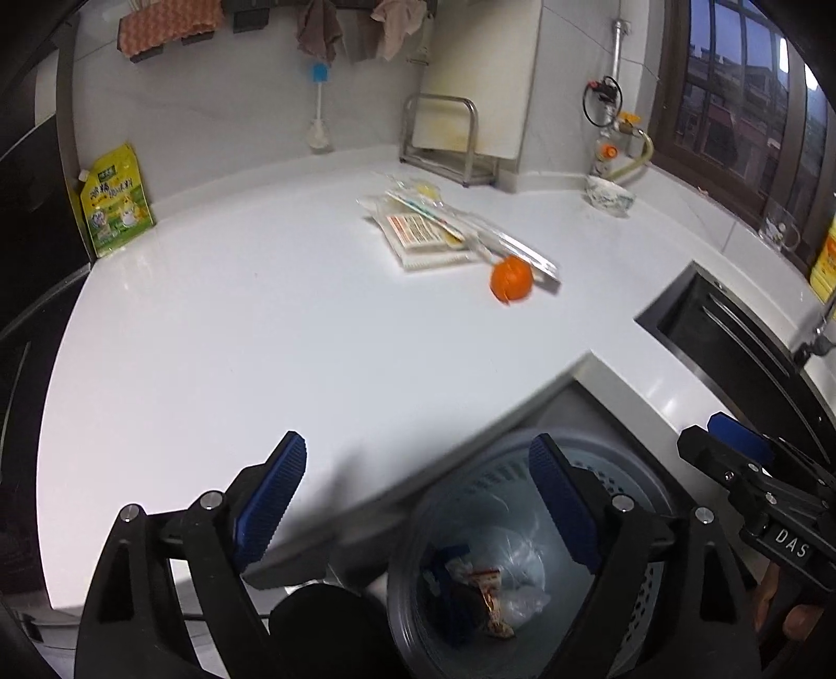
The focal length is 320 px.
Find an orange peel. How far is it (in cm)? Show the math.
Location: (511, 280)
Edge pixels: (501, 260), (522, 300)
Apparent size = √((522 - 501)² + (300 - 260)²) = 45 px
True size ≈ 4.1 cm
Distance from the camera = focal length × true size / apparent size = 320 × 4.1 / 45 = 29.2 cm
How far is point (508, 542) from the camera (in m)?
0.385
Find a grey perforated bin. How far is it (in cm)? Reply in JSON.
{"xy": [491, 470], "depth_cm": 27.0}
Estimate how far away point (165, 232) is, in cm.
37.1
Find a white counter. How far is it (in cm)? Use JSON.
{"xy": [235, 324], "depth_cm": 23.4}
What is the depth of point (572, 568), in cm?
32.5
